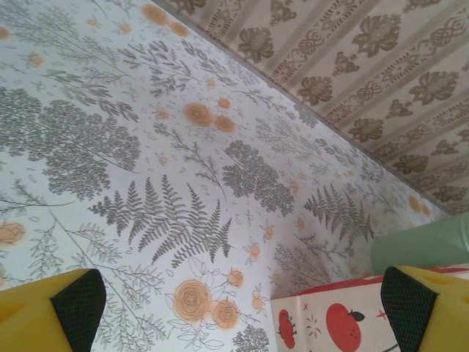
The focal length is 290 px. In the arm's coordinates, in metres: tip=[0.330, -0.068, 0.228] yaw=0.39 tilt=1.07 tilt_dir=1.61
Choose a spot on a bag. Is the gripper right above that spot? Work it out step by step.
Bag: at (330, 322)
Where the gripper would land: (115, 317)
Error right in the picture ≈ 0.167 m
Error up in the picture ≈ -0.006 m
Picture right, in the arm's axes = (cos(yaw), sin(yaw)) = (cos(0.39), sin(0.39)) = (0.925, 0.380)
Picture up, in the arm's axes = (-sin(yaw), cos(yaw)) = (-0.380, 0.925)
Move = error right × picture right + error up × picture up = 0.167 × (0.925, 0.380) + (-0.006) × (-0.380, 0.925) = (0.157, 0.058) m
Goal = tip + move = (0.330, -0.068) + (0.157, 0.058) = (0.487, -0.010) m
Length of the move = √(0.157² + 0.058²) = 0.167 m
Lined up (within 0.02 m)? 0.167 ≥ 0.02, so no
